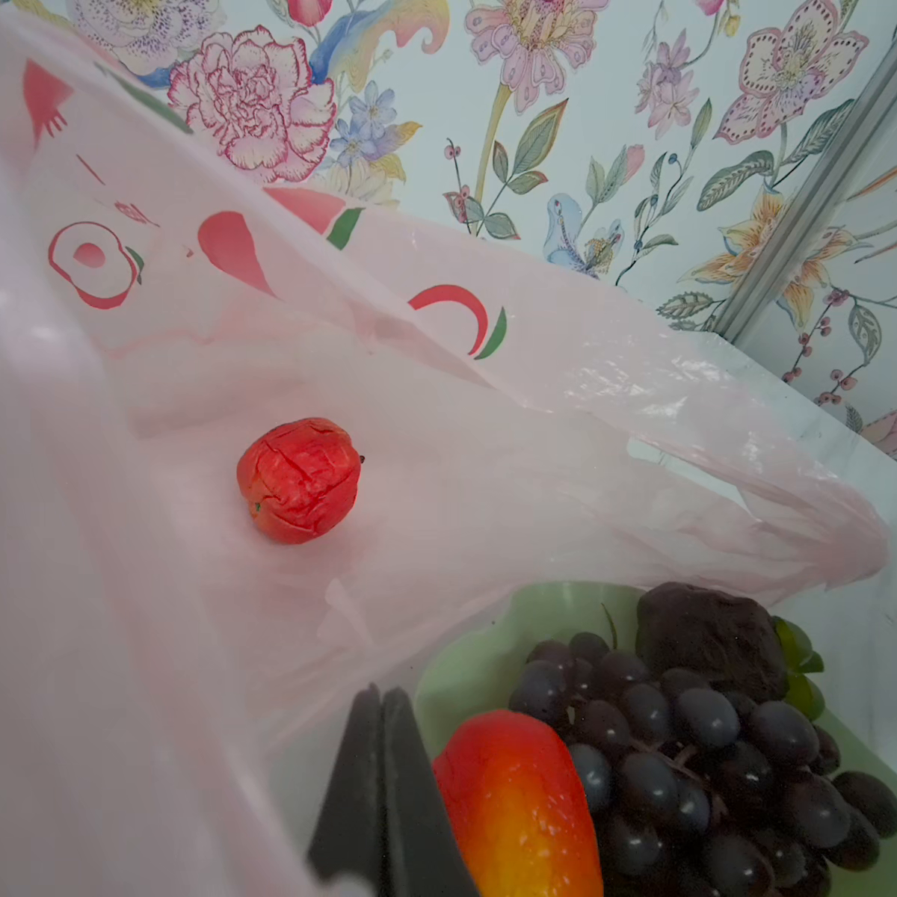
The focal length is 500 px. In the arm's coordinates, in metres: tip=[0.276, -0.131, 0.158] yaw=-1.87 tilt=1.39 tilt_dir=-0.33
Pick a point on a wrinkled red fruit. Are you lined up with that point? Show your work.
Wrinkled red fruit: at (300, 481)
Where the gripper would land if lowered vertically: below the image
Error right in the image: about -0.024 m
Error up in the image: about 0.160 m
Image right, in the arm's axes = (cos(yaw), sin(yaw)) = (cos(-1.87), sin(-1.87)) = (-0.295, -0.956)
Image up, in the arm's axes = (-sin(yaw), cos(yaw)) = (0.956, -0.295)
Move = error right * image right + error up * image up = -0.024 * (-0.295, -0.956) + 0.160 * (0.956, -0.295) = (0.160, -0.024) m
Goal = tip + move = (0.276, -0.131) + (0.160, -0.024) = (0.436, -0.155) m
Length of the move = sqrt(0.160^2 + (-0.024)^2) = 0.162 m
Lined up (within 0.02 m)? 0.162 >= 0.02, so no
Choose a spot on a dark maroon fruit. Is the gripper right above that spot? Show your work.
Dark maroon fruit: at (709, 636)
Where the gripper would land if lowered vertically: below the image
Error right in the image: about 0.151 m
Error up in the image: about 0.074 m
Image right, in the arm's axes = (cos(yaw), sin(yaw)) = (cos(-1.87), sin(-1.87)) = (-0.295, -0.956)
Image up, in the arm's axes = (-sin(yaw), cos(yaw)) = (0.956, -0.295)
Move = error right * image right + error up * image up = 0.151 * (-0.295, -0.956) + 0.074 * (0.956, -0.295) = (0.026, -0.166) m
Goal = tip + move = (0.276, -0.131) + (0.026, -0.166) = (0.302, -0.297) m
Length of the move = sqrt(0.026^2 + (-0.166)^2) = 0.168 m
Lined up (within 0.02 m)? 0.168 >= 0.02, so no
